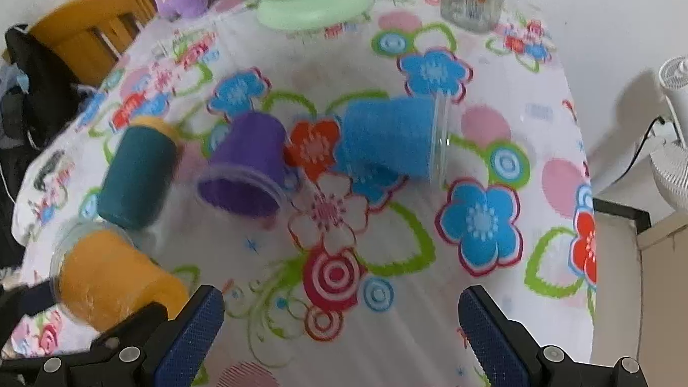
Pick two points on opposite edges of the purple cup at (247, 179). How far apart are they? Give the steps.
Real size: about 8.8 cm
Endpoints: (228, 212), (281, 124)
Size in the image = sqrt((281 - 228)^2 + (212 - 124)^2) = 103 px
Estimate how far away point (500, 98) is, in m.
0.286
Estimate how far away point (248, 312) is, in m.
0.231
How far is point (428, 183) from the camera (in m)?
0.257
